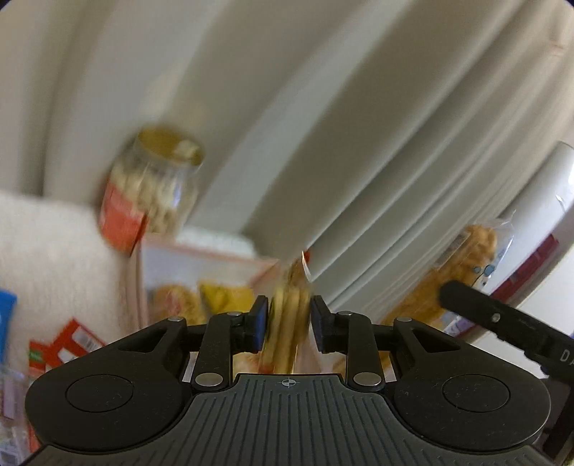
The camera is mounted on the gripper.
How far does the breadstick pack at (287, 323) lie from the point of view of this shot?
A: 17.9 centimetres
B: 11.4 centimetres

B: 11.4 centimetres

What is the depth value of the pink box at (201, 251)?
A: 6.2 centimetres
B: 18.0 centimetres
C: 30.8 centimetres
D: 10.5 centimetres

C: 30.8 centimetres

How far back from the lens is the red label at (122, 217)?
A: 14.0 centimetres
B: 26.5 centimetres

B: 26.5 centimetres

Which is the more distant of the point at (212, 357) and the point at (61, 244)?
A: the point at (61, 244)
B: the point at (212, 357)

A: the point at (61, 244)

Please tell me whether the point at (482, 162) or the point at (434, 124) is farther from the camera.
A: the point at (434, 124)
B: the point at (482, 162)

B: the point at (482, 162)

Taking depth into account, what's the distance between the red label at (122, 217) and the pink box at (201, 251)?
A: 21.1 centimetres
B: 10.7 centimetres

B: 10.7 centimetres

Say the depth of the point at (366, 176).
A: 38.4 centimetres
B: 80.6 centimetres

A: 38.4 centimetres

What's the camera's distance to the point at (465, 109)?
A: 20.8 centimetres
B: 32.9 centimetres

B: 32.9 centimetres

